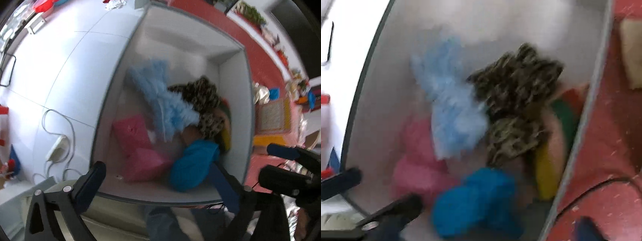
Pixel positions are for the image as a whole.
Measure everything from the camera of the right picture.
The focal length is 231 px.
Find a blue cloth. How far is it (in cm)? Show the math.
Pixel: (477, 204)
Edge pixels: (476, 170), (476, 227)
Apparent size = 227 - 170 = 57 px
True size ≈ 4.5 cm
Depth = focal length * true size / apparent size = 231 * 4.5 / 57 = 18.2 cm
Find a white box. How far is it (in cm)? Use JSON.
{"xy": [509, 16], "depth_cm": 22.1}
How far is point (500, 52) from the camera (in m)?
0.228
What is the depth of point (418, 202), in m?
0.141
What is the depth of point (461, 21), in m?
0.243
